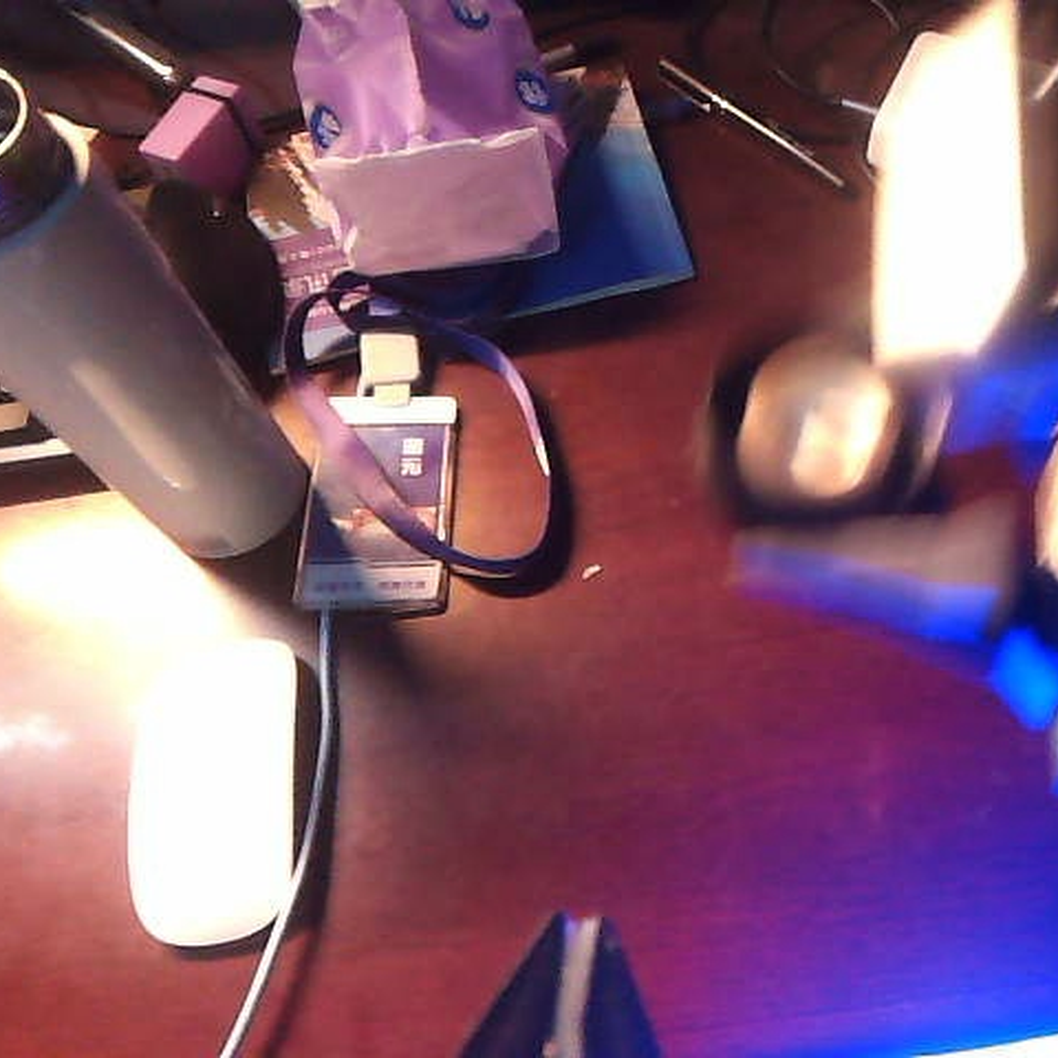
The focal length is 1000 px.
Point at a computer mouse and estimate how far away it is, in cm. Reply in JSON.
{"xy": [212, 754], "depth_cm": 37.5}
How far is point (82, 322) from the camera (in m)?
0.301
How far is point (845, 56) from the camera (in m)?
0.563
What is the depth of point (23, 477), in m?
0.454
